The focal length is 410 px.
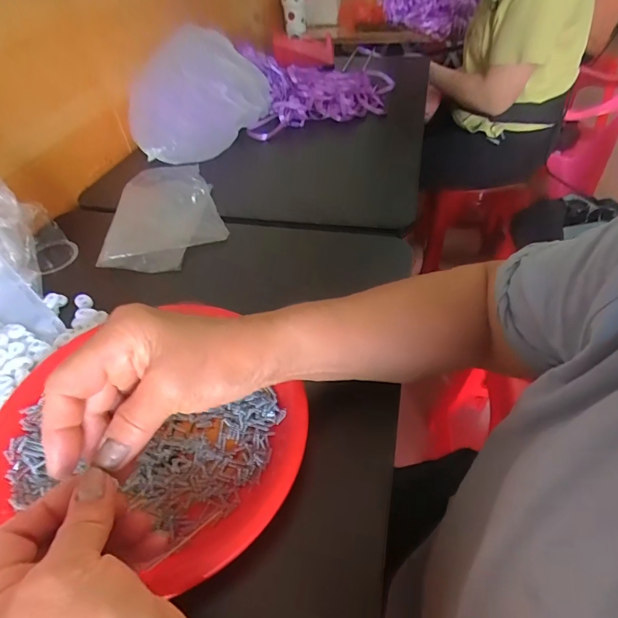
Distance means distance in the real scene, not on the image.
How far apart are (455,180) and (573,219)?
0.307 m

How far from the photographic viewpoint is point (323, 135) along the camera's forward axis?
2.618 ft

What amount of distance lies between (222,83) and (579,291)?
60.0 centimetres

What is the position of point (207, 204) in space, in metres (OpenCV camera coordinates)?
(-0.138, -0.142, 0.558)

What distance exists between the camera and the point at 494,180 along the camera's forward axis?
45.60 inches

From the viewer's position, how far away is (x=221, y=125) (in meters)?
0.676

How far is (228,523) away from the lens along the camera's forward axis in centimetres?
26.6

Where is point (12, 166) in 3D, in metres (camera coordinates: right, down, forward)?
(-0.406, -0.195, 0.561)

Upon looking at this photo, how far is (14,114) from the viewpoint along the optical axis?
550mm

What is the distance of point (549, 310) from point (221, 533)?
0.850ft

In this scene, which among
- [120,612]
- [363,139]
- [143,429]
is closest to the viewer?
[120,612]

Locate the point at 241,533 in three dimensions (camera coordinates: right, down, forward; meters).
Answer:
(-0.042, 0.140, 0.256)

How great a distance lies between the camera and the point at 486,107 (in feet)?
3.353

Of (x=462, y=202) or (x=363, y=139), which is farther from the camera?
(x=462, y=202)

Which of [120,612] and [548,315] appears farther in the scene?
[548,315]

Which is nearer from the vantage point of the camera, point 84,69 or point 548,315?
point 548,315

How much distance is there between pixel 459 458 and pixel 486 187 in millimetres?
898

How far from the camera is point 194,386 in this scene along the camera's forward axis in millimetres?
217

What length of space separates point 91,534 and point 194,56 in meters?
0.643

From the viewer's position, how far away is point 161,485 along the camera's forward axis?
287 millimetres

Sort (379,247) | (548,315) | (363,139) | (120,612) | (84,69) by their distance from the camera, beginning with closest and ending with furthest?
(120,612) → (548,315) → (379,247) → (84,69) → (363,139)

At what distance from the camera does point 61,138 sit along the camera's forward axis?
23.99 inches

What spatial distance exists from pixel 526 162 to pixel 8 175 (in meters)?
1.177
